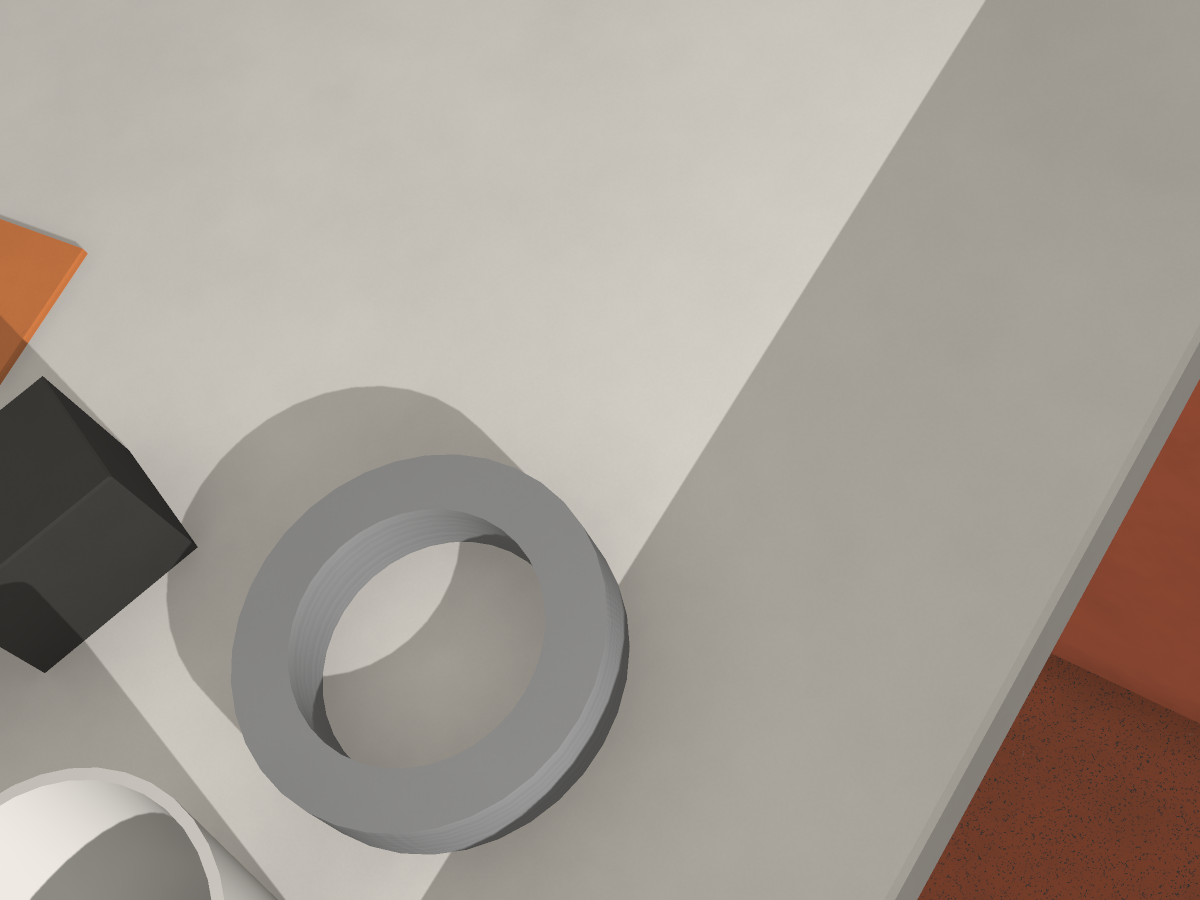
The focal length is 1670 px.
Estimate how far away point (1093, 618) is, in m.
1.185
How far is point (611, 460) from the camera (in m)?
0.497
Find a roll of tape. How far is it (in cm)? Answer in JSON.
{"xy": [326, 586], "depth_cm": 48.6}
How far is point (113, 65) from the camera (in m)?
0.631
